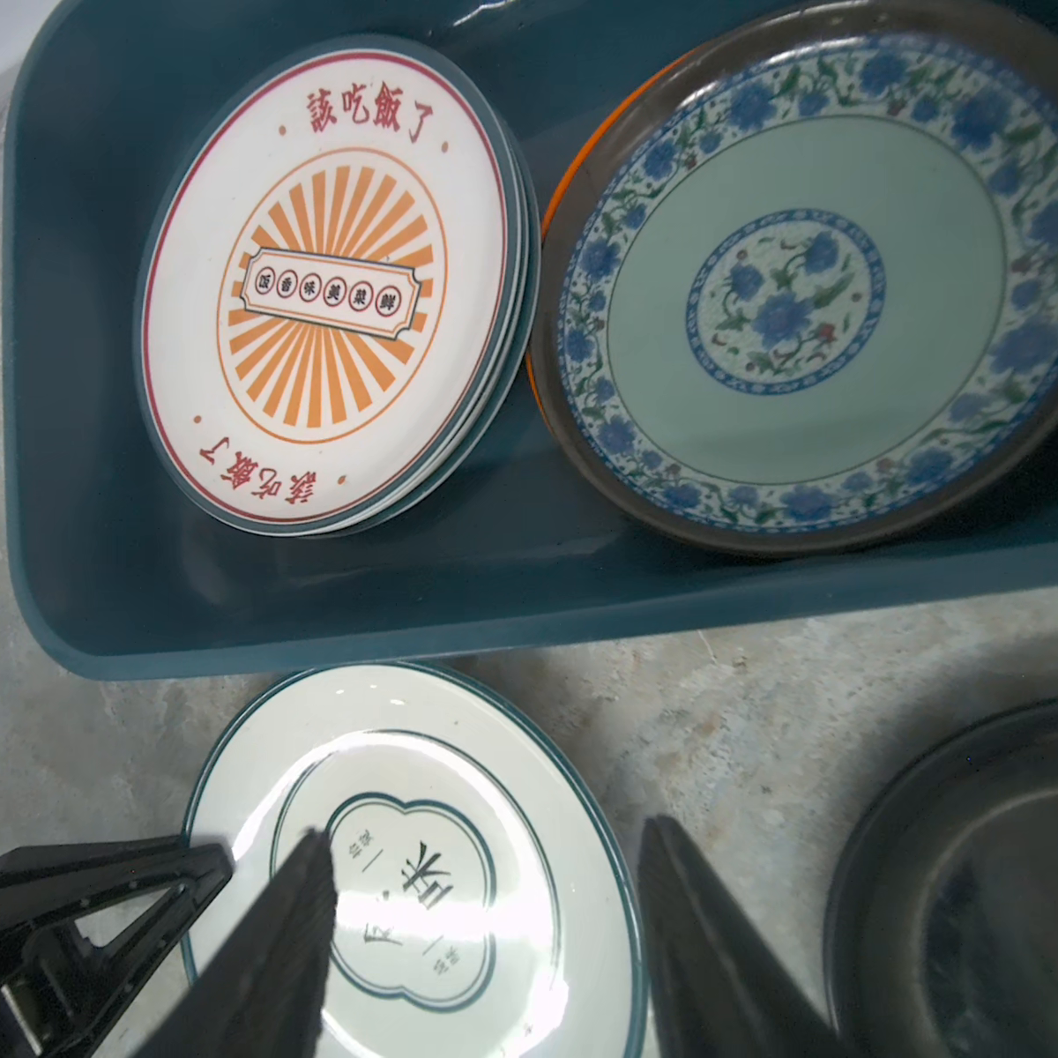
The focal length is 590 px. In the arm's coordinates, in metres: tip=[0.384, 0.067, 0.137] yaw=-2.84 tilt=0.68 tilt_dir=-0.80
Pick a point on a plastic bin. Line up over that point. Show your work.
Plastic bin: at (85, 549)
Where the gripper would land: (608, 727)
Error right in the image ≈ -0.195 m
Error up in the image ≈ 0.060 m
Image right, in the arm's axes = (cos(yaw), sin(yaw)) = (cos(-2.84), sin(-2.84)) = (-0.955, -0.297)
Image up, in the arm's axes = (-sin(yaw), cos(yaw)) = (0.297, -0.955)
Move = error right × image right + error up × image up = -0.195 × (-0.955, -0.297) + 0.060 × (0.297, -0.955) = (0.204, 0.001) m
Goal = tip + move = (0.384, 0.067) + (0.204, 0.001) = (0.588, 0.068) m
Length of the move = √(0.204² + 0.001²) = 0.204 m
Lined up before moving (within 0.02 m)? 0.204 ≥ 0.02, so no
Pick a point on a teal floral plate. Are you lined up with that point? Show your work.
Teal floral plate: at (829, 294)
Where the gripper would land: (608, 727)
Error right in the image ≈ 0.074 m
Error up in the image ≈ 0.129 m
Image right, in the arm's axes = (cos(yaw), sin(yaw)) = (cos(-2.84), sin(-2.84)) = (-0.955, -0.297)
Image up, in the arm's axes = (-sin(yaw), cos(yaw)) = (0.297, -0.955)
Move = error right × image right + error up × image up = 0.074 × (-0.955, -0.297) + 0.129 × (0.297, -0.955) = (-0.032, -0.145) m
Goal = tip + move = (0.384, 0.067) + (-0.032, -0.145) = (0.352, -0.078) m
Length of the move = √((-0.032)² + (-0.145)²) = 0.148 m
Lined up (within 0.02 m)? 0.148 ≥ 0.02, so no
